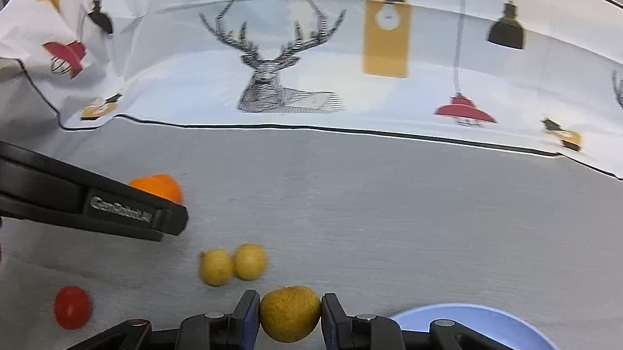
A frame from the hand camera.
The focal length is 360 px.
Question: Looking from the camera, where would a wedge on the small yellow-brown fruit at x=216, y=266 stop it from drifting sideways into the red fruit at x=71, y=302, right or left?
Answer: left

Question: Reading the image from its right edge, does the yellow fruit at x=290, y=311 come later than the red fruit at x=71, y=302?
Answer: no

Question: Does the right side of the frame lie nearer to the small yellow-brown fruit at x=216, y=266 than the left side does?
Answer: no

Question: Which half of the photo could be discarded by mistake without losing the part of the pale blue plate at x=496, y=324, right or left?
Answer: left

